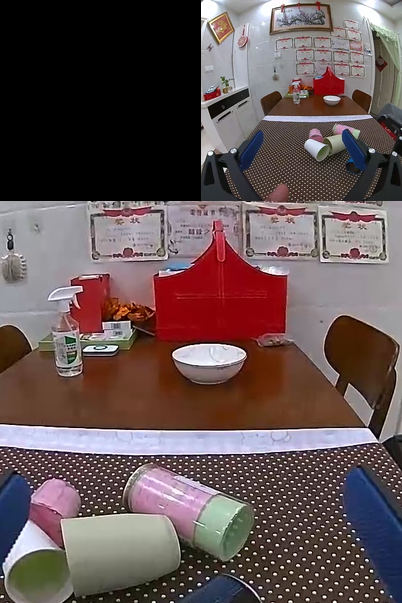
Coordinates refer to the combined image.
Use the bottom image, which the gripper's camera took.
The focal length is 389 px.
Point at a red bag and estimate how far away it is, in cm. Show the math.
Position in the image: (222, 303)
Opposite edges: (153, 284), (287, 282)
Span in the image = sqrt((287 - 153)**2 + (284 - 282)**2) = 134 px
Actual span ~ 41.8 cm
Depth = focal length * actual span / span in the image = 389 * 41.8 / 134 = 121.3 cm
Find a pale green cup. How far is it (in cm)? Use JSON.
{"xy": [123, 555], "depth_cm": 32.3}
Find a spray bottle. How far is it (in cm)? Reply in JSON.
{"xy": [67, 338], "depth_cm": 90.7}
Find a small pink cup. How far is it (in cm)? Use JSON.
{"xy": [54, 502], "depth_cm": 37.8}
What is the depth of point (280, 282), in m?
1.16
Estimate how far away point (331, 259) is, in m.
1.32
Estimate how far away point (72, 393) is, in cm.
82.1
